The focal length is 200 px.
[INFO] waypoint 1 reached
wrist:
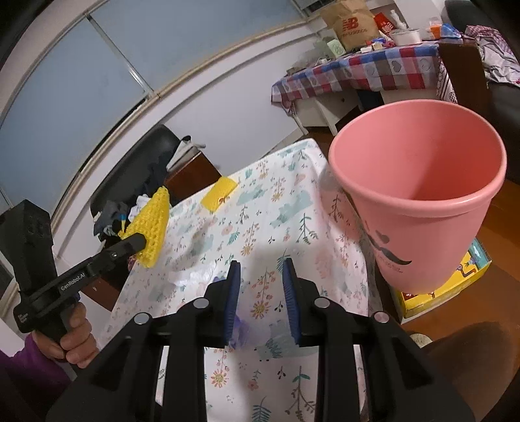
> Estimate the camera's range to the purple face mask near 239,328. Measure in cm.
17cm
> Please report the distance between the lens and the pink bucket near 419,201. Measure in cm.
11cm
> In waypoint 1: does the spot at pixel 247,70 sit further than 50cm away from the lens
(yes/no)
Yes
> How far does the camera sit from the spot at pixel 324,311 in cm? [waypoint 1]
7cm
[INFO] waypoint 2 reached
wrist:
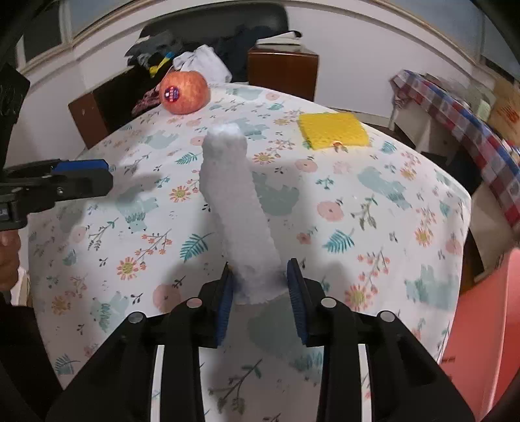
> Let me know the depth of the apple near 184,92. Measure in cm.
24cm
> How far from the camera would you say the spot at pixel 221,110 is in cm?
28cm
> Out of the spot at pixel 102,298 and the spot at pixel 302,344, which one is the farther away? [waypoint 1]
The spot at pixel 102,298
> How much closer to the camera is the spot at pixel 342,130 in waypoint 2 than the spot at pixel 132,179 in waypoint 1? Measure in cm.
82cm
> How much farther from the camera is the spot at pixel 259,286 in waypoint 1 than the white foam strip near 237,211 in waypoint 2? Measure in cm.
11cm
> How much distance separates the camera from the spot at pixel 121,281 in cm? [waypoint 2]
12cm
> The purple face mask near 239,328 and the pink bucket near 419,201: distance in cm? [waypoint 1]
19cm
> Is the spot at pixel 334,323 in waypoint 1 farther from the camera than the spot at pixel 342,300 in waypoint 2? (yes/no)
No
